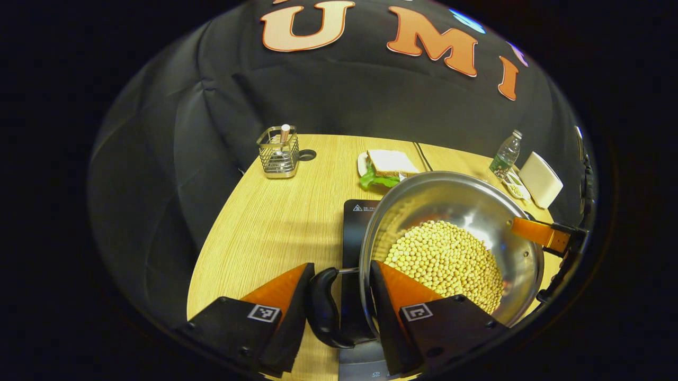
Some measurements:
Estimate the camera's range to the sandwich at [389, 163]. (Unit: millimetres) 364 mm
Could you estimate how far the spot at pixel [378, 151] is from the camera, in millimetres? 413 mm
Which lies at the greater depth: the spot at pixel [280, 189] or the induction cooktop at [354, 248]? the spot at pixel [280, 189]
What's the straight distance from the sandwich at [389, 163] over to the induction cooktop at [354, 248], in millimetres? 245 mm
Measured from the camera, is the spot at pixel [448, 244] farther than the spot at pixel [413, 153]? True or false? false
